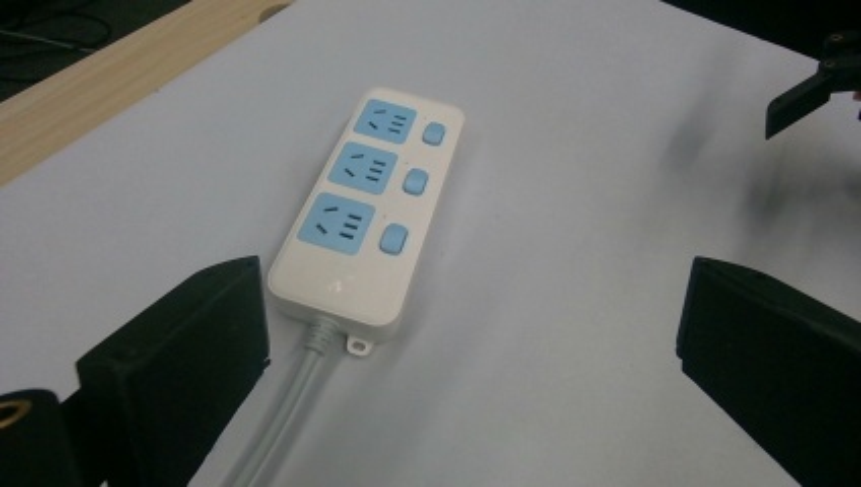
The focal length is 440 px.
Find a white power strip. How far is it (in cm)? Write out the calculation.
Location: (342, 268)
Opposite edges: (308, 199), (424, 237)
Apparent span = sqrt((424 - 308)^2 + (237 - 199)^2) = 122 px
Physical span ≈ 7.0 cm
Distance from the camera = focal length * physical span / apparent span = 440 * 7.0 / 122 = 25.2 cm
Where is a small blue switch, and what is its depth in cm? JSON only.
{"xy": [396, 232], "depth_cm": 24.5}
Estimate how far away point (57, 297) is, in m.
0.24
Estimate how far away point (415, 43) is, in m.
0.38
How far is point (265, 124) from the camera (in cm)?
31.5
